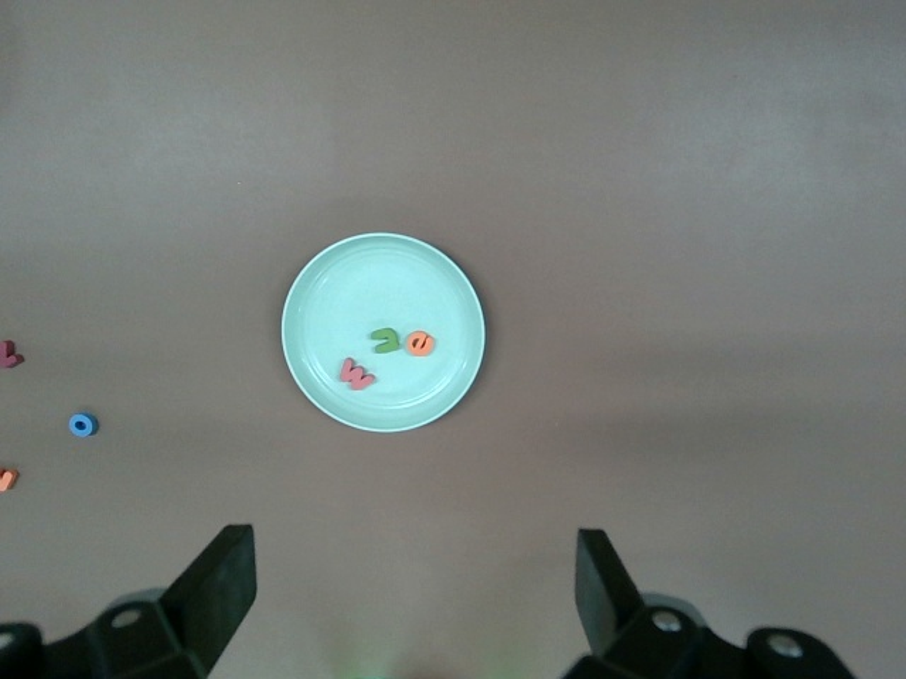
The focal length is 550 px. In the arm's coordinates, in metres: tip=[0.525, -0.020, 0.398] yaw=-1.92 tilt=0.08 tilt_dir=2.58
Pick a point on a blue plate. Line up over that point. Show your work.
Blue plate: at (373, 282)
Where the gripper would land: (447, 326)
Error right in the picture: about -0.072 m
Error up in the picture: about 0.046 m
Picture right, in the arm's axes = (cos(yaw), sin(yaw)) = (cos(-1.92), sin(-1.92)) = (-0.342, -0.940)
Picture up, in the arm's axes = (-sin(yaw), cos(yaw)) = (0.940, -0.342)
Move = error right * picture right + error up * picture up = -0.072 * (-0.342, -0.940) + 0.046 * (0.940, -0.342) = (0.068, 0.052) m
New position = tip + move = (0.525, -0.020) + (0.068, 0.052) = (0.593, 0.032) m
Distance to move = sqrt(0.068^2 + 0.052^2) = 0.086 m
Already lined up (within 0.02 m)? 0.086 >= 0.02, so no
